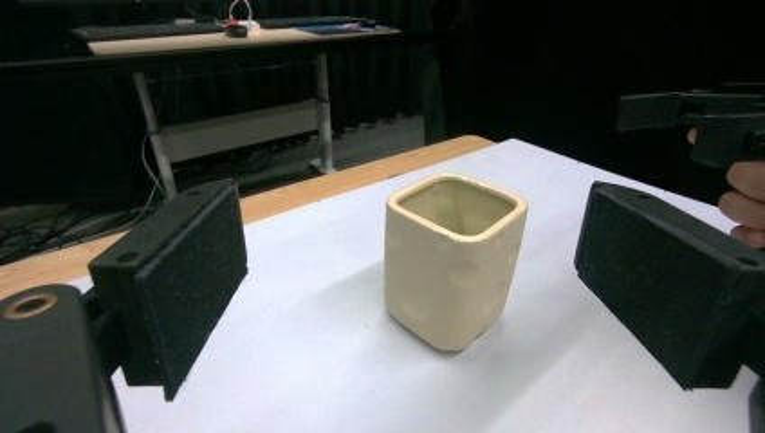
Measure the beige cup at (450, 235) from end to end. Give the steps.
Real span ≈ 13.1 cm
Edge pixels: (427, 342), (464, 177)
Span in the image = √((464 − 427)² + (342 − 177)²) = 169 px
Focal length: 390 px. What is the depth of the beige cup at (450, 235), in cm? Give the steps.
Distance from the camera = focal length × real span ÷ span in the image = 390 × 13.1 ÷ 169 = 30.2 cm
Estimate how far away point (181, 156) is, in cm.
165.6
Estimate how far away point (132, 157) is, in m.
1.662
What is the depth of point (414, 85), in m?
2.777
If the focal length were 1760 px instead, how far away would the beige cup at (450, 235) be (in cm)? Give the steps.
Distance from the camera = focal length × real span ÷ span in the image = 1760 × 13.1 ÷ 169 = 136.4 cm
